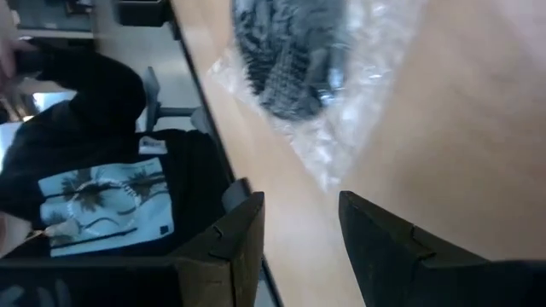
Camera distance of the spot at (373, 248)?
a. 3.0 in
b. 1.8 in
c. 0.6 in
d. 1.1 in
a. 3.0 in
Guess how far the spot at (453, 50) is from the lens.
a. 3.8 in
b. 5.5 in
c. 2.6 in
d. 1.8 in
a. 3.8 in
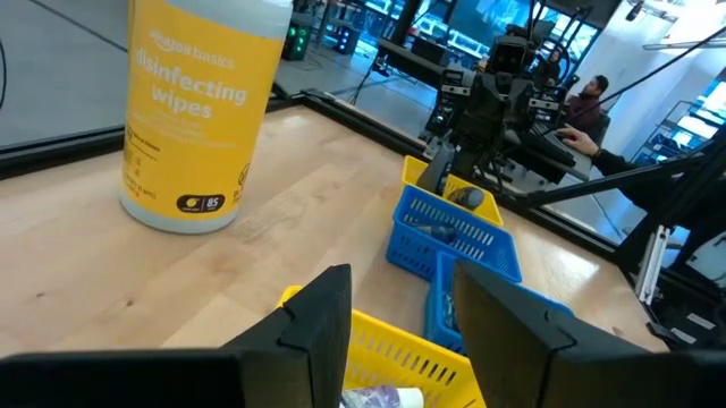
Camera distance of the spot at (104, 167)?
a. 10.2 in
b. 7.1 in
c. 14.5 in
c. 14.5 in
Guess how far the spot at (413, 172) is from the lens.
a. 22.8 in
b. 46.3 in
a. 22.8 in
